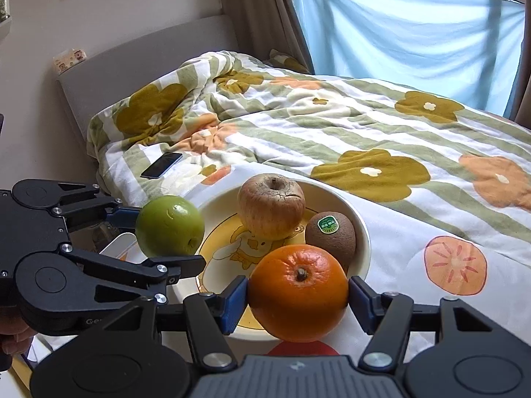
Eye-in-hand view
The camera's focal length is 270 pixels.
Camera-to-orange located at (297, 287) range?
12.1 cm
Depth of the kiwi from the viewer?
25.4 cm
Is the smaller green apple nearer the camera than the bowl, or is it the reverse?
the smaller green apple
Is the width of the orange located at (297, 287) above 2 cm? Write 1 for yes and 0 for no.
1
